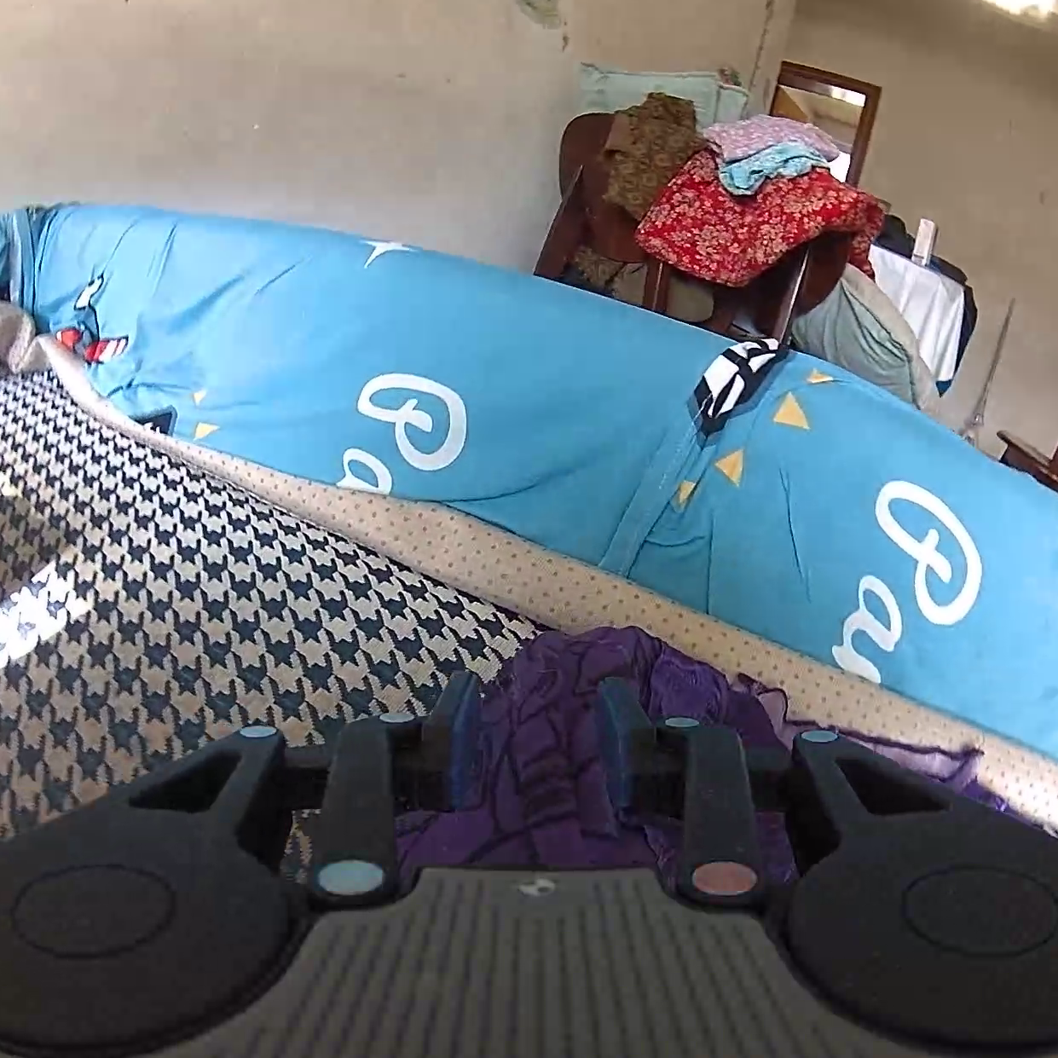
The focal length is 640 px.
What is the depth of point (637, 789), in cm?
8.8
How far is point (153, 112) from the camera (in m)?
0.582
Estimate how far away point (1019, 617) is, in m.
0.292
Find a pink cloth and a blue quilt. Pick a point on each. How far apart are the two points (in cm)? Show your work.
Pink cloth: at (737, 140), depth ≈ 100.0 cm
Blue quilt: at (832, 524), depth ≈ 32.2 cm
Gap in the image plane ≈ 79.5 cm
Depth gap = 100.0 − 32.2 = 67.8 cm
Straight-line distance = √(gap in the image plane² + depth gap²) = √(79.5² + 67.8²) = 104.5 cm
